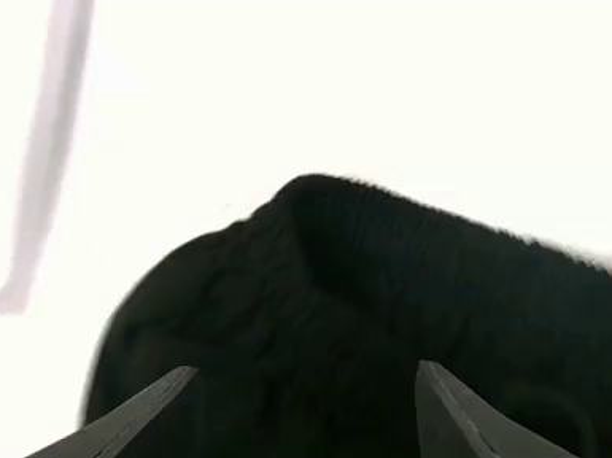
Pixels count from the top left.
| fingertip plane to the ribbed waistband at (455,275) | 6.4 cm |
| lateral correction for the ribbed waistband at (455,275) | Right |
